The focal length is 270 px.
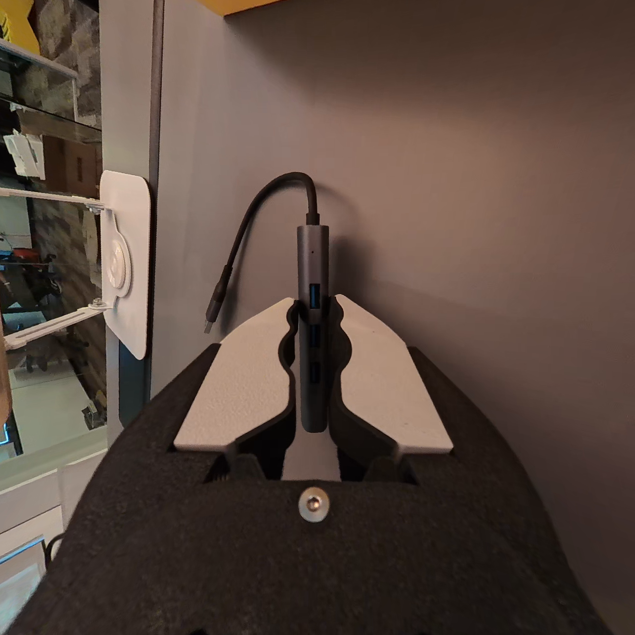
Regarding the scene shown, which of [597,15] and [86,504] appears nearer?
[86,504]

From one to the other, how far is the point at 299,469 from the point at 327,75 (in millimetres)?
246

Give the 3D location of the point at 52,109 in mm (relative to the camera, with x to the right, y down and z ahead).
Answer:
(-3072, -2412, 3092)

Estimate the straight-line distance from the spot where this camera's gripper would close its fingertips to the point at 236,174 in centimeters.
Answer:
12.7

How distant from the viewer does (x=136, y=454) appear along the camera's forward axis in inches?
2.38

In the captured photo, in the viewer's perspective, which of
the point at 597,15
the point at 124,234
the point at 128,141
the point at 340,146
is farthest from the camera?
the point at 124,234

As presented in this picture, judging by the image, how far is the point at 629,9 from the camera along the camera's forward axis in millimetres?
80

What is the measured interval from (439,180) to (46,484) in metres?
3.57

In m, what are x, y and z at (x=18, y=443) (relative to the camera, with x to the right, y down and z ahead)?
(-3.297, 1.383, 2.936)

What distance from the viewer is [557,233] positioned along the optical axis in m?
0.10

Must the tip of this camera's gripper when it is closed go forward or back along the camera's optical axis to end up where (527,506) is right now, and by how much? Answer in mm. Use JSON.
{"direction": "back", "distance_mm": 91}

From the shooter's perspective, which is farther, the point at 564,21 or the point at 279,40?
the point at 279,40

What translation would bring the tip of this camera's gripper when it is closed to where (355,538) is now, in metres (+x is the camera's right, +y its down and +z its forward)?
(0.007, 0.046, -0.099)

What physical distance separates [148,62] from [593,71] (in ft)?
1.15

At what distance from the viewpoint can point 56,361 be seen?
12.363ft

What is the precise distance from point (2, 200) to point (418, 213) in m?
7.50

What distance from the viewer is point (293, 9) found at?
15.2 centimetres

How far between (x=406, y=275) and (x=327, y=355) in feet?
0.18

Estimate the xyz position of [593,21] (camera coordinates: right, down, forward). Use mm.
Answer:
(88, -94, 85)

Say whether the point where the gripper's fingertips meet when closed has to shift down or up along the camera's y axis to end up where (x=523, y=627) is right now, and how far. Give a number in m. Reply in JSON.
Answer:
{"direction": "down", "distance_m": 0.052}

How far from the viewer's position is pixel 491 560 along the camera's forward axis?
43 mm

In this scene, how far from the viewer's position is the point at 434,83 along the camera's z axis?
114 millimetres

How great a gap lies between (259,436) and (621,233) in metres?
0.13

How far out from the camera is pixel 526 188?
3.91 inches

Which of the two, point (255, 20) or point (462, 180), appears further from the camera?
point (255, 20)

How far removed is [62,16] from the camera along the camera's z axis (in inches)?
101.50

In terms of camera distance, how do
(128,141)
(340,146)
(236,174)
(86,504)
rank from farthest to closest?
(128,141) > (236,174) > (340,146) > (86,504)
